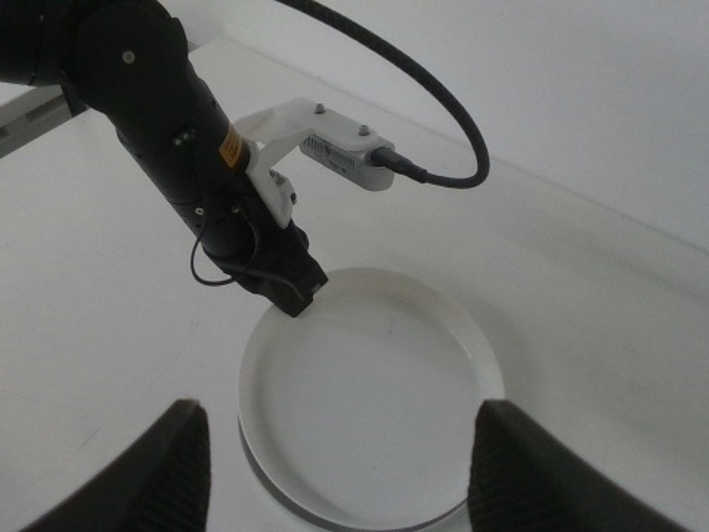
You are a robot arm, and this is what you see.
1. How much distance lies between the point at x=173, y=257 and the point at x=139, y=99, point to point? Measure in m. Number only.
0.310
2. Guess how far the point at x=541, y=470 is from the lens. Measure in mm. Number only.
91
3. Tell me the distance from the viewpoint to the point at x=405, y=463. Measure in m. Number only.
0.466
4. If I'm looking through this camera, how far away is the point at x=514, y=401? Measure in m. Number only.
0.512
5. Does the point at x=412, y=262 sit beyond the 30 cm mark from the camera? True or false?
true
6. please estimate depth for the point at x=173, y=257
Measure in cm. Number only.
60.6
